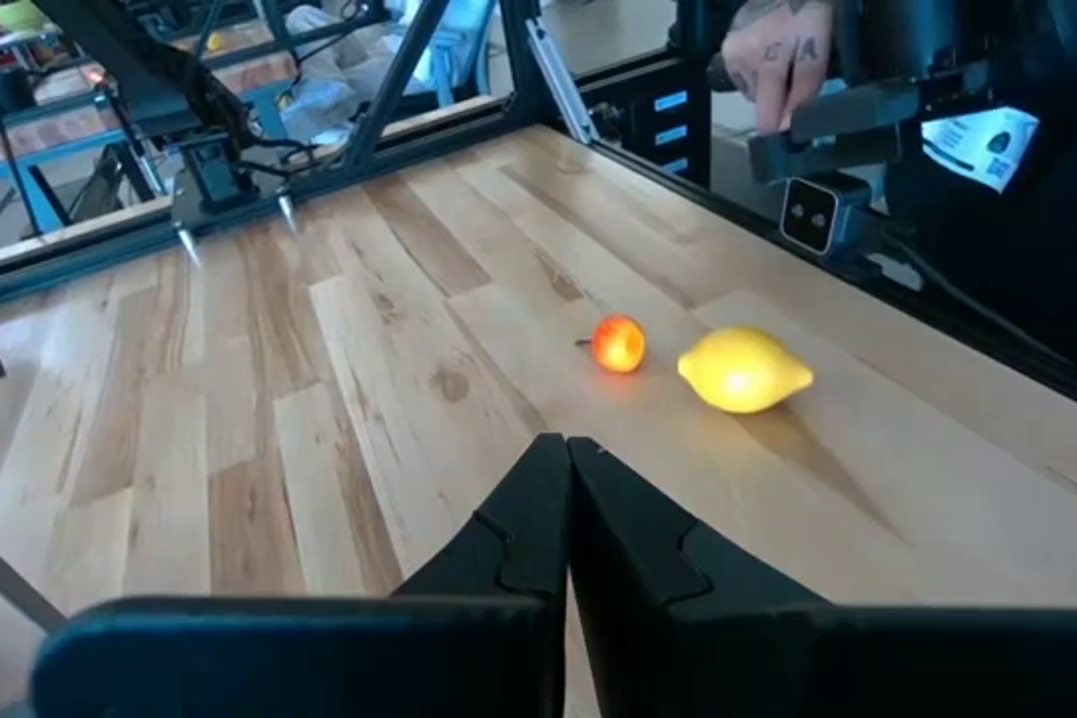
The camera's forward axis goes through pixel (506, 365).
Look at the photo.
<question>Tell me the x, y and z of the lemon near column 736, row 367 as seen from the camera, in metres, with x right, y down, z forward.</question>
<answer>(0.115, 0.001, 0.318)</answer>
